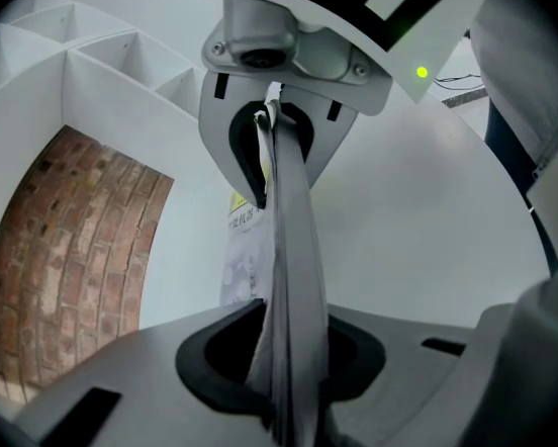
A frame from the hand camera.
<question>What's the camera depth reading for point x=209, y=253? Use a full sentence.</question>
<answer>From where the picture was taken, point x=209, y=253 is about 0.247 metres away.</answer>
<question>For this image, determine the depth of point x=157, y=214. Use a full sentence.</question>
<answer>Along the camera's viewing axis, point x=157, y=214 is 0.452 metres out.</answer>
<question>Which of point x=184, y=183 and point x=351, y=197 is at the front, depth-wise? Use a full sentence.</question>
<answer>Of point x=184, y=183 and point x=351, y=197, the camera is closer to point x=351, y=197.</answer>
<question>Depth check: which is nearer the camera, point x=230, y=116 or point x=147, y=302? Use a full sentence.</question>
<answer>Of point x=230, y=116 and point x=147, y=302, nearest the camera position is point x=230, y=116.</answer>
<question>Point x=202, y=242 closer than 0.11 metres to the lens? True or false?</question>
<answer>false</answer>
